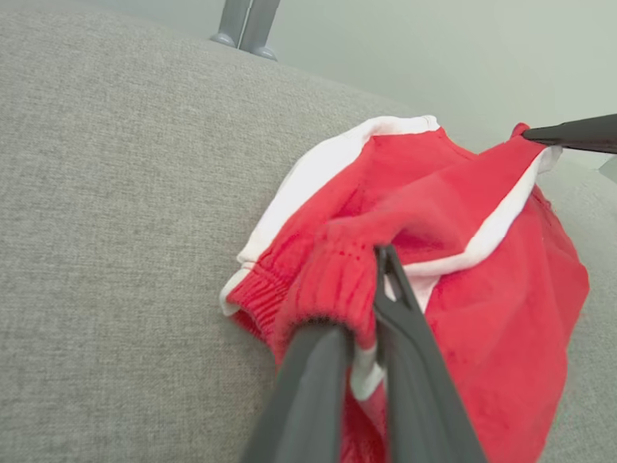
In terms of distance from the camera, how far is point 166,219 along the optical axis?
18.6cm

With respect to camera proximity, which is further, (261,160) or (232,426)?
(261,160)

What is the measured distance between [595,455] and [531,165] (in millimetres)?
185

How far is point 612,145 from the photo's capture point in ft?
0.778

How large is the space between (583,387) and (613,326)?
0.293 ft

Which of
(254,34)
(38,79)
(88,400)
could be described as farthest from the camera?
(254,34)

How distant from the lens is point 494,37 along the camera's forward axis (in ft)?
2.122

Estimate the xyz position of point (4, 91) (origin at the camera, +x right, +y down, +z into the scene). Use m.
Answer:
(-0.150, -0.070, 0.200)

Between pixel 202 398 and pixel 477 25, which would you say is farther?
pixel 477 25

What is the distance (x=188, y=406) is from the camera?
0.142 meters

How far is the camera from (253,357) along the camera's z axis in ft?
0.525

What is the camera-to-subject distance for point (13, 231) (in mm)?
158

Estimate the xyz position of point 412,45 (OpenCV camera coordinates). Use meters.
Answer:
(0.180, -0.322, 0.644)

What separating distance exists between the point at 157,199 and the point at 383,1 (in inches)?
21.97

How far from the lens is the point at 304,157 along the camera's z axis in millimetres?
231

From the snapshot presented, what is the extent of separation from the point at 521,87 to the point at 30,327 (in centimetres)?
85.3

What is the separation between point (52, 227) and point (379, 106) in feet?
0.945

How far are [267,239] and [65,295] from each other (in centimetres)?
7.9

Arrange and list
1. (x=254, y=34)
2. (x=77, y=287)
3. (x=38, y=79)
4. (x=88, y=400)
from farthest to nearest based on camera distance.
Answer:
(x=254, y=34)
(x=38, y=79)
(x=77, y=287)
(x=88, y=400)

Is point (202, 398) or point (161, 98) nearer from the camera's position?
point (202, 398)

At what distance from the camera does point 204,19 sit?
22.90 inches

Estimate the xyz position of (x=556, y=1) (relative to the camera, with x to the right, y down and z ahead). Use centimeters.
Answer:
(42.6, -39.8, 60.6)

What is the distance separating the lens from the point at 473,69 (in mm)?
691
